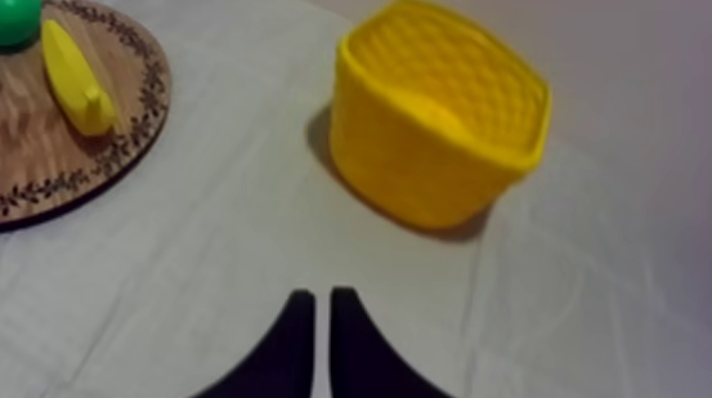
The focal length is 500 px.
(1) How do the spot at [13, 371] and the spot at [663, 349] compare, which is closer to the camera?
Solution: It looks like the spot at [13, 371] is nearer.
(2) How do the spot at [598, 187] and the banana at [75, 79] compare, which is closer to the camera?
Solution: It looks like the banana at [75, 79] is nearer.
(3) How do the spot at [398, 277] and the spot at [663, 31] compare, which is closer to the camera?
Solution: It looks like the spot at [398, 277] is nearer.
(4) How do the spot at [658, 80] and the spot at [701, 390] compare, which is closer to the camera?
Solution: It looks like the spot at [701, 390] is nearer.
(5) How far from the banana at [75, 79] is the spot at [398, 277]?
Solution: They're about 0.289 m apart.
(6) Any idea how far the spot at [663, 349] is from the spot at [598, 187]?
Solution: Around 0.234 m, point to point.
